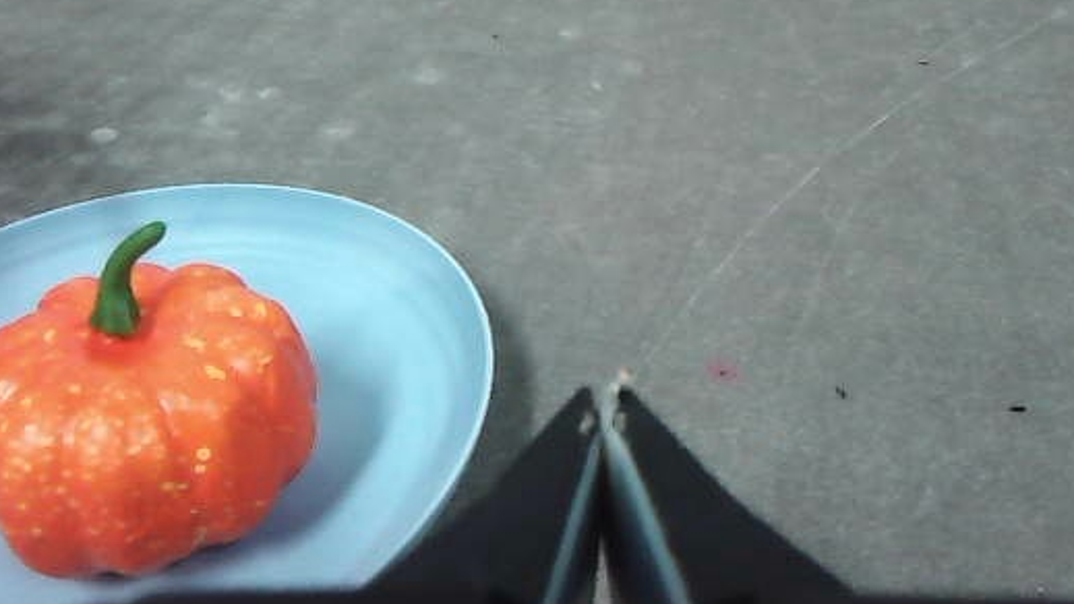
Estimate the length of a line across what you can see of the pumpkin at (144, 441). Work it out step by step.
Physical span ~ 7.7 cm
Opposite edges: (82, 277), (188, 556)
Span in pixels = sqrt((188 - 82)**2 + (556 - 277)**2) = 298 px
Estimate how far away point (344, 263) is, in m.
0.33
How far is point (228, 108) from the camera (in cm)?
43.7
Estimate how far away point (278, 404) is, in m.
0.23
